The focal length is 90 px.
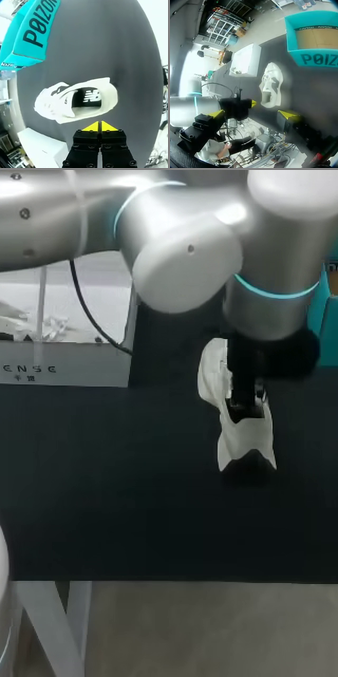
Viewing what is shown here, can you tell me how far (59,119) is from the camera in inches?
7.56

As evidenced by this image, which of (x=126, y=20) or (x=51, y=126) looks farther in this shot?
(x=51, y=126)

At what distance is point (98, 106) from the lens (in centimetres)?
21.1

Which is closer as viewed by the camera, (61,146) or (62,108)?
(62,108)

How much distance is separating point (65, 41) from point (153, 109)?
1.248ft

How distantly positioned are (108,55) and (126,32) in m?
0.11

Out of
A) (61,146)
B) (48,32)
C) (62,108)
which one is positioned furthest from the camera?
(48,32)

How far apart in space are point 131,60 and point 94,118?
0.21 m

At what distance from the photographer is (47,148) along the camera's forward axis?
0.770 feet

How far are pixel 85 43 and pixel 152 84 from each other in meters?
0.25

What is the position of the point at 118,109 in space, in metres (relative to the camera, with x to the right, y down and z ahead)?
(0.101, 0.076, 0.230)

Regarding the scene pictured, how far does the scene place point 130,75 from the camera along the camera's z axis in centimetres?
21.8

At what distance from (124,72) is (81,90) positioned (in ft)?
0.44

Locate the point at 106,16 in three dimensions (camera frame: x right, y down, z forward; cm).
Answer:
(6.4, -25.3, 23.5)

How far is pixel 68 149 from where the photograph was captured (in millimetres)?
295

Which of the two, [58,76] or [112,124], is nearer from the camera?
[112,124]

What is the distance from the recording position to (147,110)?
0.20 metres

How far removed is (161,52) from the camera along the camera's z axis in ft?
2.20

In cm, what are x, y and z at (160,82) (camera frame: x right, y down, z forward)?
(23.2, -1.0, 18.4)

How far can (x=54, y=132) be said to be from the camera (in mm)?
315

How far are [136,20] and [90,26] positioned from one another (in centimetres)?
17.1

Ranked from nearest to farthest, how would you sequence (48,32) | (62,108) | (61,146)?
1. (62,108)
2. (61,146)
3. (48,32)

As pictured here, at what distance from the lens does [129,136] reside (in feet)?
0.70
